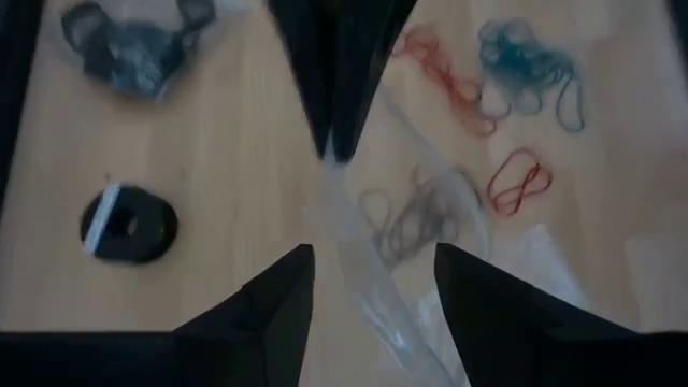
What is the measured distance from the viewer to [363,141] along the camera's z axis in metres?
0.358

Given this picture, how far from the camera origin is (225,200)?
0.334m

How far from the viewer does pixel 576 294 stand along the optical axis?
0.334 meters

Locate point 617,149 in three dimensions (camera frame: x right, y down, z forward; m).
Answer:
(0.295, -0.051, 0.374)

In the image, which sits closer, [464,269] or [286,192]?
[464,269]

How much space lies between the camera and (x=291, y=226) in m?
0.333

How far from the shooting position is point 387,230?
0.337 meters

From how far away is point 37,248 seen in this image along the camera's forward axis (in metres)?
0.313

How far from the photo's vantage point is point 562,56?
0.398m

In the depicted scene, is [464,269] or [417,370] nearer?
[464,269]

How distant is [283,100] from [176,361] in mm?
352

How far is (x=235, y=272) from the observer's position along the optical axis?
320 mm

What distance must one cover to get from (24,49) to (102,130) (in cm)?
11.6

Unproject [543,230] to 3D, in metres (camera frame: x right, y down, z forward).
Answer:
(0.198, 0.034, 0.347)

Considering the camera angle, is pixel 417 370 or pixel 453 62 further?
pixel 453 62

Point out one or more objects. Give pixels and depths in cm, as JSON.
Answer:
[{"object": "small black disc", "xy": [128, 224], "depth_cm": 30.0}]

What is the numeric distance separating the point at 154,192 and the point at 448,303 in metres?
0.319

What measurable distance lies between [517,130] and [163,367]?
1.323 ft
